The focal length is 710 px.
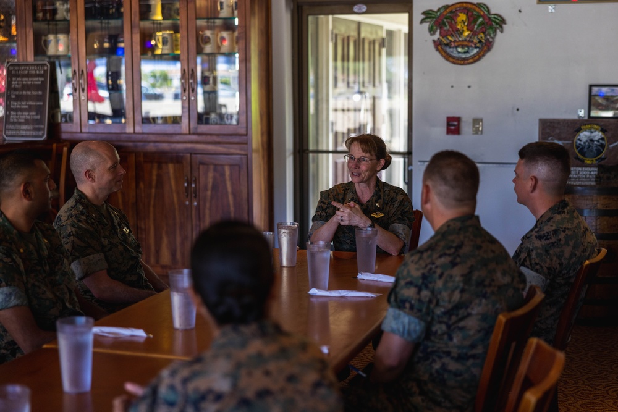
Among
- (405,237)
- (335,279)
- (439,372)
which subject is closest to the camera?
(439,372)

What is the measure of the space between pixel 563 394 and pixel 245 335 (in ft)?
8.99

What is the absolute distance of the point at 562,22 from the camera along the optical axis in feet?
16.3

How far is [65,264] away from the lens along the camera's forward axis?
8.30ft

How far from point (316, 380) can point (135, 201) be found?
179 inches

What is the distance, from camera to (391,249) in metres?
3.12

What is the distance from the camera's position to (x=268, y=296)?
4.20 ft

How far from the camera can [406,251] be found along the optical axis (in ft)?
11.4

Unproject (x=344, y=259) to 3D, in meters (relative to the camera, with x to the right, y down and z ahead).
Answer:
(0.15, 0.23, 3.06)

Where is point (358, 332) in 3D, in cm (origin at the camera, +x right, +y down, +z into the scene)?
(14, 36, 203)

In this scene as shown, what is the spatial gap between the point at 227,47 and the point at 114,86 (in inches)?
38.7

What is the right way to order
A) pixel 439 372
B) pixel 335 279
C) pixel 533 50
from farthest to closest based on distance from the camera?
pixel 533 50 > pixel 335 279 > pixel 439 372

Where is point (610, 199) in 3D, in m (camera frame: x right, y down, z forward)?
(1.87, -0.04, 4.40)

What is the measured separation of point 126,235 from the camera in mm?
3152

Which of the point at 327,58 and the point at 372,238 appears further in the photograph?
the point at 327,58

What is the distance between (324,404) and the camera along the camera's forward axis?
121 centimetres

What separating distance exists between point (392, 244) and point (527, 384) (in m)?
1.45

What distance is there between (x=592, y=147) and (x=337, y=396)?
407cm

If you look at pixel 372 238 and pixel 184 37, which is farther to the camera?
pixel 184 37

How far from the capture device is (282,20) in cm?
547

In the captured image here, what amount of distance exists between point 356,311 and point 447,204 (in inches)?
18.4

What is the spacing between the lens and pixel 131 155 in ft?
18.0

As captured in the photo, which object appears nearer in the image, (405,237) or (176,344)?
(176,344)
